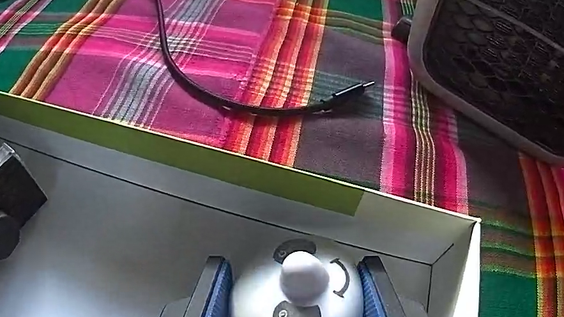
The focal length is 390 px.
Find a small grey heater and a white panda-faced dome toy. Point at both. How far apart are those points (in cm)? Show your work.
Small grey heater: pixel (553, 6), depth ≈ 11.9 cm
White panda-faced dome toy: pixel (297, 303), depth ≈ 10.0 cm
Difference across the image ≈ 14.2 cm
Depth difference = 11.9 − 10.0 = 1.9 cm
Straight-line distance = √(difference across the image² + depth difference²) = √(14.2² + 1.9²) = 14.3 cm
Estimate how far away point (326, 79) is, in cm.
19.2
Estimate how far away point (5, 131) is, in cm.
14.4
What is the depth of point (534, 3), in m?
0.12
